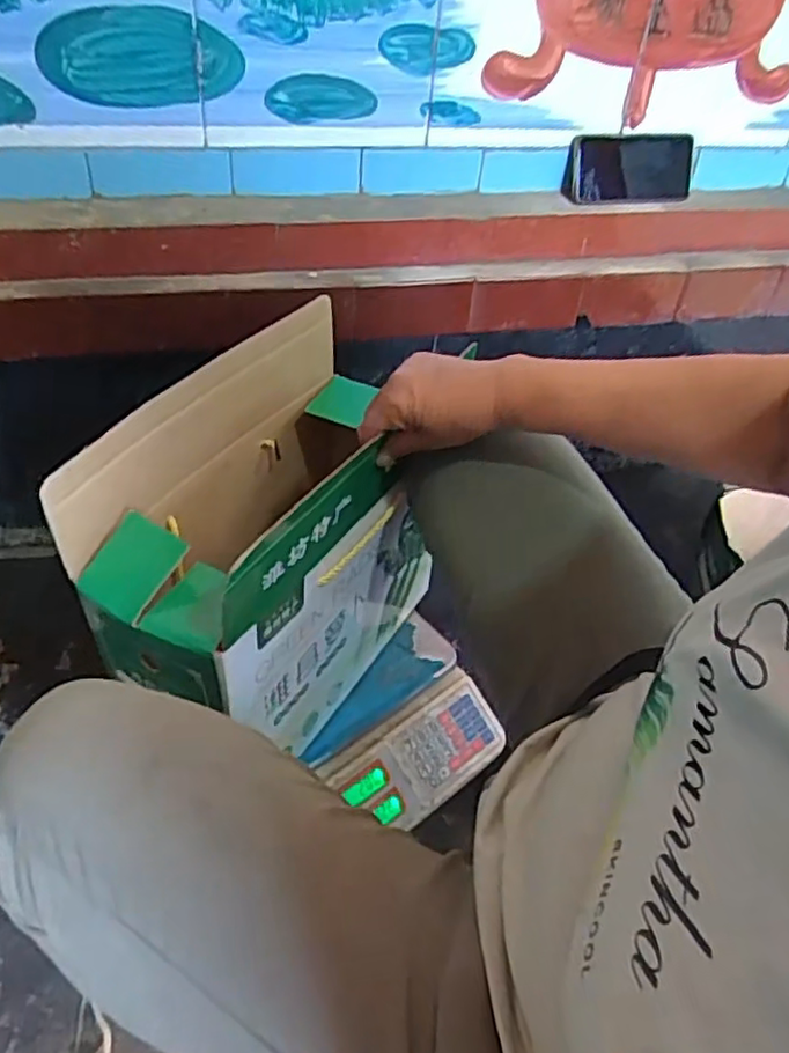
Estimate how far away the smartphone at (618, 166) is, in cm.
96.1
